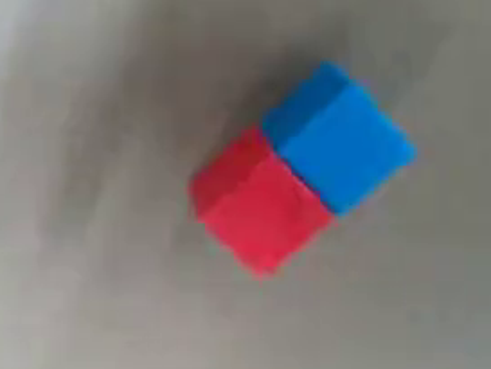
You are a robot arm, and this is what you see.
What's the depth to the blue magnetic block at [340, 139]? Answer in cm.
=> 23.0 centimeters.
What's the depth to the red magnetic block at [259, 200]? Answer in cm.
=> 23.7 centimeters.
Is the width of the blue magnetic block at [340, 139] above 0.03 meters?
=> Yes.
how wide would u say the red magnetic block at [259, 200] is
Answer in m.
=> 0.045 meters.
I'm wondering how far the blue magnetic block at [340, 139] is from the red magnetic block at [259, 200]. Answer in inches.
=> 1.3 inches.
